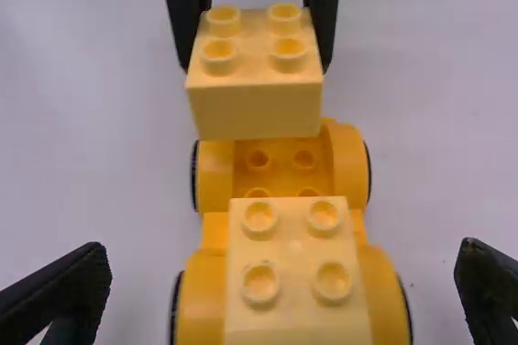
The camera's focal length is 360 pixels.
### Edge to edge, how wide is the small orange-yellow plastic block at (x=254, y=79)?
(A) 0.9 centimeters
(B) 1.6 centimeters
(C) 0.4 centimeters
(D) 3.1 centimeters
D

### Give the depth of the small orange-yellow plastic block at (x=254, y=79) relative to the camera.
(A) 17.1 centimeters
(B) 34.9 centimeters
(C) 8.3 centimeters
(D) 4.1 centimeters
C

